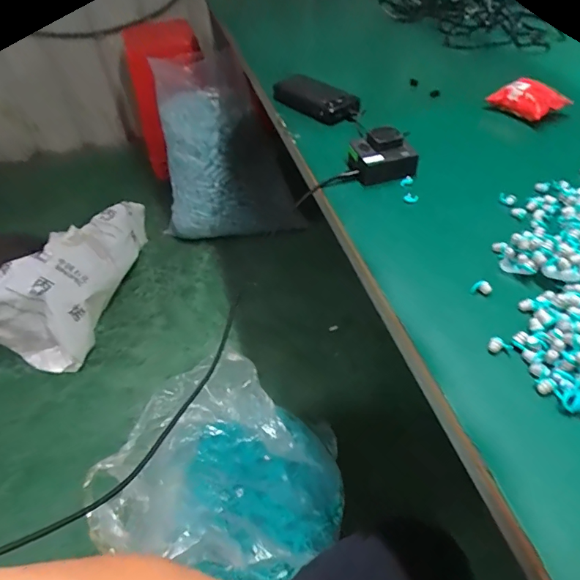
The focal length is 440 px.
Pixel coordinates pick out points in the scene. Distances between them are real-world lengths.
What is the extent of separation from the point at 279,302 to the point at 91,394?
59.1 centimetres

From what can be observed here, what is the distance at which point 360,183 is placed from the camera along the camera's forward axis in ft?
1.959

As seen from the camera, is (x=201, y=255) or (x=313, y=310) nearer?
(x=313, y=310)

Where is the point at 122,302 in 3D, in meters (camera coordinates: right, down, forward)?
(-0.536, 0.039, 1.412)

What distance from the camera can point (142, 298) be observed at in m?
1.438

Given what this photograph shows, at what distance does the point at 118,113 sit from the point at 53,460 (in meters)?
1.485

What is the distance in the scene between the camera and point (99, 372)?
1.277 m

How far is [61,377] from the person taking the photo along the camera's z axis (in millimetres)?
1243

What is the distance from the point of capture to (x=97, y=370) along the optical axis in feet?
4.211

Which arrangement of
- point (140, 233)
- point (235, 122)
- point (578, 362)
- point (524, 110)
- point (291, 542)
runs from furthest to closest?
point (140, 233) → point (235, 122) → point (291, 542) → point (524, 110) → point (578, 362)

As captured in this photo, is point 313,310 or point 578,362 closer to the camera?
point 578,362

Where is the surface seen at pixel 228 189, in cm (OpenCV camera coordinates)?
(-19.9, -32.7, 143.3)

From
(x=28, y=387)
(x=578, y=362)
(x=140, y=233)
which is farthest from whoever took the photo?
(x=140, y=233)

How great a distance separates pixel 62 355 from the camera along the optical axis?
129.5 centimetres

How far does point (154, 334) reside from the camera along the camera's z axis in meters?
1.368

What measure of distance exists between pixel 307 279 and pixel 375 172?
2.525 ft

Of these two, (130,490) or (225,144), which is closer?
(130,490)

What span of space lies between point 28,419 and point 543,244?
1240 mm

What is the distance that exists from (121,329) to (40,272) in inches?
13.79

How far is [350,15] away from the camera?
162.7 centimetres

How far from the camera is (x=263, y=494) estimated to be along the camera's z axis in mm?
851

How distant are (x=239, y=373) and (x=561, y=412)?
444mm

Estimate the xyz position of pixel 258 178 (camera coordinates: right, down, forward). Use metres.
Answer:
(-0.105, -0.377, 1.489)
